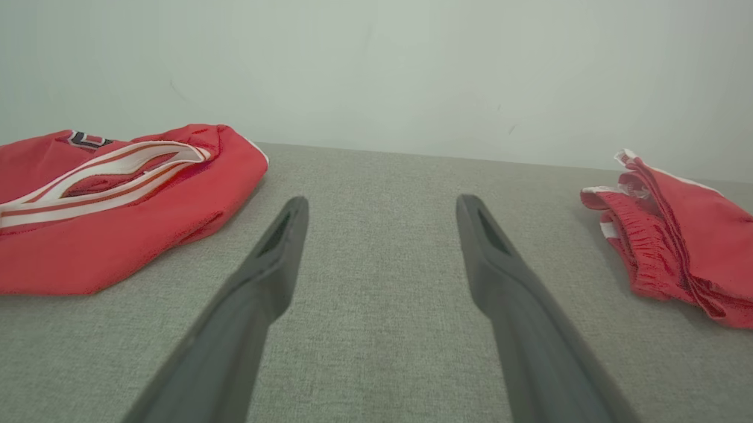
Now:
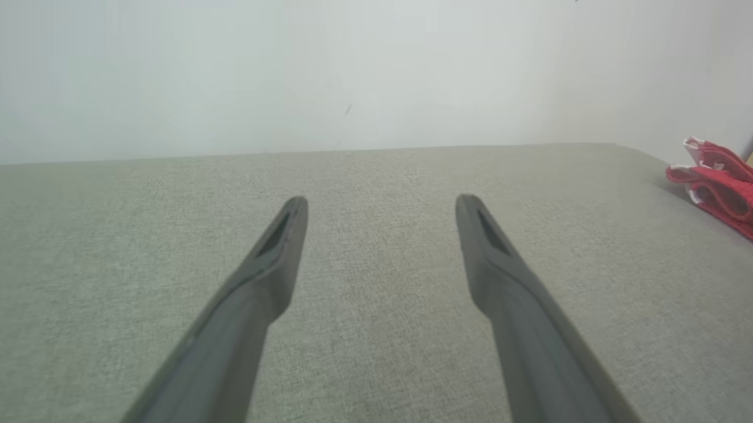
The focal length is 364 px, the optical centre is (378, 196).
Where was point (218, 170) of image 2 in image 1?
[429, 163]
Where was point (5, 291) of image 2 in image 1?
[329, 212]
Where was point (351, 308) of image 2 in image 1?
[540, 262]
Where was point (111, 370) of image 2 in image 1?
[400, 261]
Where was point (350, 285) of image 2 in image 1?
[537, 249]
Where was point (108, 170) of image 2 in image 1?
[357, 154]
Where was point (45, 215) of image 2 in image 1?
[333, 176]
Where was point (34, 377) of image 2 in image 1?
[361, 256]
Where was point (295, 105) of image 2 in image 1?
[472, 121]
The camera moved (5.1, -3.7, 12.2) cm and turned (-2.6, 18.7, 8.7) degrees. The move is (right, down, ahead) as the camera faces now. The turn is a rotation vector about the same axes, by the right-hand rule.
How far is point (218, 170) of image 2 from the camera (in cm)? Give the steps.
Match in image 1: (429, 163)
Lens distortion: small
Without the rotation = (429, 163) rotated by (2.6, -18.7, -8.7) degrees = (302, 147)
Shift in x = 302 − 218 = 84 px
Pixels from centre = 302 − 378 = -76 px
Depth = (focal length × move right − pixels from centre × move ahead) / shift = (364 × 5.1 − (-76) × 12.2) / 84 = (1856.4 − (-927.2)) / 84 = 2783.6 / 84 = 33.1 cm
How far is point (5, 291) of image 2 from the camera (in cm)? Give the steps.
Match in image 1: (329, 212)
Lens distortion: too large to triangulate
Depth by eye ≈ 18.7 cm
